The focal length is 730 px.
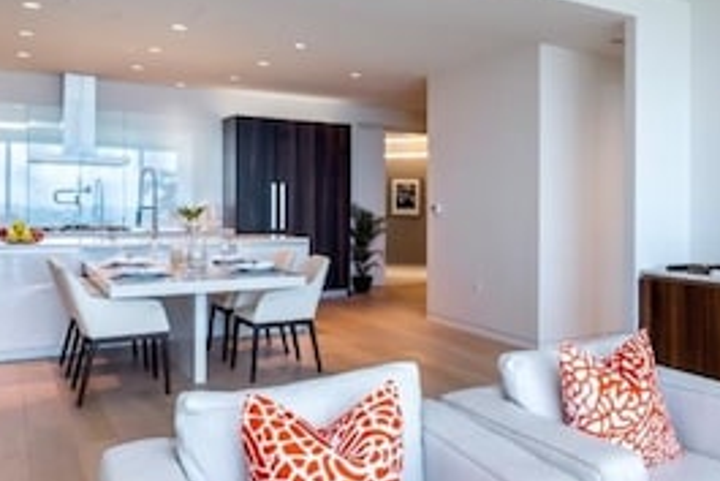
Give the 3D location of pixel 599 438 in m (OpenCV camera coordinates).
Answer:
(0.65, 0.54, 1.90)

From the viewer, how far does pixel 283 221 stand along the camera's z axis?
9.47 m

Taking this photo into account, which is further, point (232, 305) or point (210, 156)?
point (210, 156)

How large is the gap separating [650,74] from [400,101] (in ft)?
16.9

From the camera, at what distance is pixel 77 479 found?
359cm

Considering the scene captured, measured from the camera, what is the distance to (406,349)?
611 cm

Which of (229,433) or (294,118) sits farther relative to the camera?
(294,118)

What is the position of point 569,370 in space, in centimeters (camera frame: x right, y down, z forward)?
(64, 40, 214)

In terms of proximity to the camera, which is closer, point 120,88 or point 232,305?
point 232,305

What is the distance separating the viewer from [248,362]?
5.91 meters

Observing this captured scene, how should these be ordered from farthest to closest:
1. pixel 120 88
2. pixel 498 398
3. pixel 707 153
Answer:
pixel 120 88
pixel 707 153
pixel 498 398

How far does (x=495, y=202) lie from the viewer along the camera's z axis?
253 inches

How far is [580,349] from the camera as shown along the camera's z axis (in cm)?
228

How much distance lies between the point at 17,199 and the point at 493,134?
530 cm

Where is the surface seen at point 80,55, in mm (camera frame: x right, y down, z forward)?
(-2407, -1701, 7649)

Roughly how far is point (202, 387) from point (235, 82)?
4688mm

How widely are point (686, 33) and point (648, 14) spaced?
386 mm

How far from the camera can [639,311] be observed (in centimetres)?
483

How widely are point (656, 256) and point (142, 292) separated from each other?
3.29m

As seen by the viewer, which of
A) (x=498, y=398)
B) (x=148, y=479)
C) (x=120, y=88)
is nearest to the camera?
(x=148, y=479)

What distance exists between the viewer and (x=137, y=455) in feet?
6.30

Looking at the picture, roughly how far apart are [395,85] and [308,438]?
23.2 feet

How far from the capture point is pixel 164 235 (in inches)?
316
